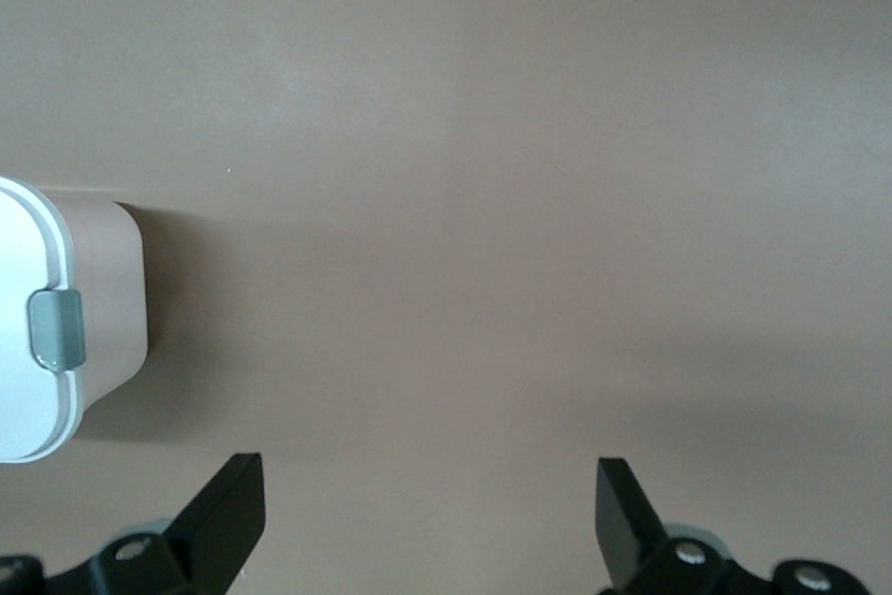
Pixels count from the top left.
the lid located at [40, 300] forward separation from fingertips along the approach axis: 9.6 in
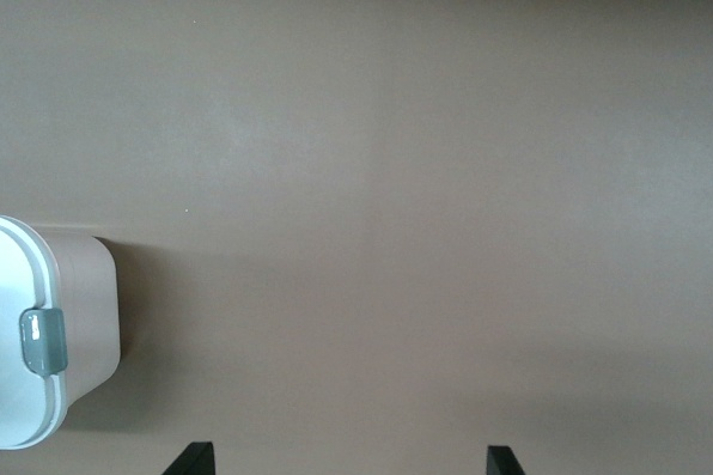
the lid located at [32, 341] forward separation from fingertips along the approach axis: 9.6 in
